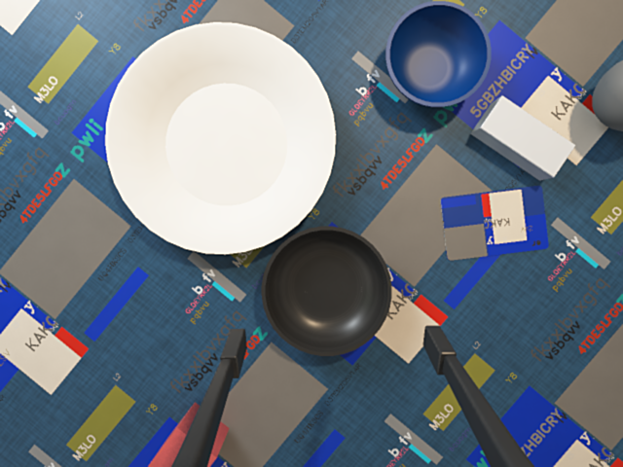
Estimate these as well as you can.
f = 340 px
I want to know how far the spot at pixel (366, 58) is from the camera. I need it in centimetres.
28.3 cm.

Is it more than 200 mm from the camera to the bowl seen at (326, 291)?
Yes.

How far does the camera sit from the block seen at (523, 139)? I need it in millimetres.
266 mm.

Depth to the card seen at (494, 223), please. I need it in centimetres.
28.4 cm.

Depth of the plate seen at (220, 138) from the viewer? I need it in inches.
11.1 in.

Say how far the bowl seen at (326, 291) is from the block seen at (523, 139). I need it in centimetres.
19.9 cm.

